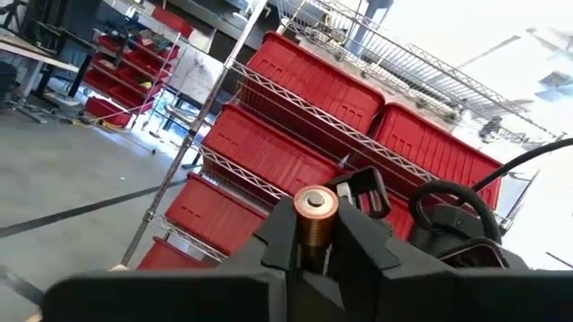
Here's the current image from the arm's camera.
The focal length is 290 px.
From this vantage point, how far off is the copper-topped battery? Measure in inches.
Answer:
4
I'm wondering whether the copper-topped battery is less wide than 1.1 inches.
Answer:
yes
